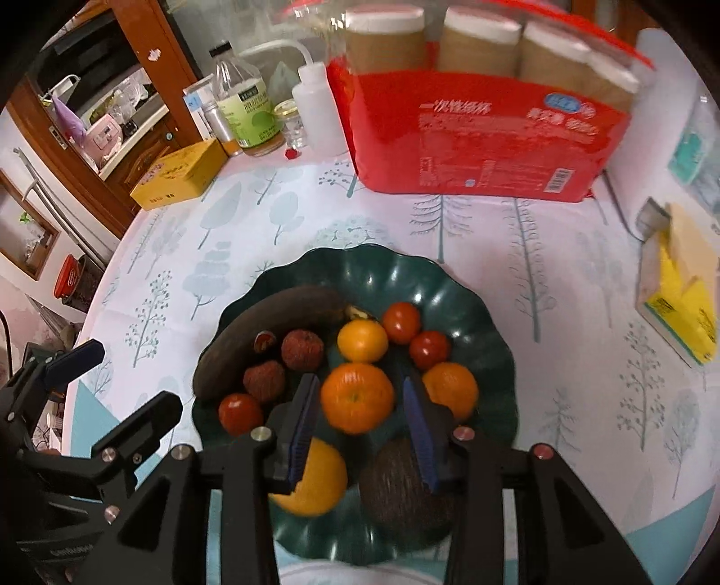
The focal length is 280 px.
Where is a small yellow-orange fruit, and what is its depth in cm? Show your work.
Pixel: (362, 341)
Edges: (336, 341), (388, 341)
Apparent size = 388 - 336 = 52 px
True size ≈ 3.6 cm
Depth = focal length · true size / apparent size = 280 · 3.6 / 52 = 19.4 cm
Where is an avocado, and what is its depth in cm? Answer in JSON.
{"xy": [400, 491], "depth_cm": 11.9}
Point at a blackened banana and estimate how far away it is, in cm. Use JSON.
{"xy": [270, 329], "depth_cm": 19.0}
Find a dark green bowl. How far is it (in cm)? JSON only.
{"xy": [450, 279], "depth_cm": 19.6}
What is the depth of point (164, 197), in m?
0.347
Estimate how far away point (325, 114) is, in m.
0.267
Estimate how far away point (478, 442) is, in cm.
7.1
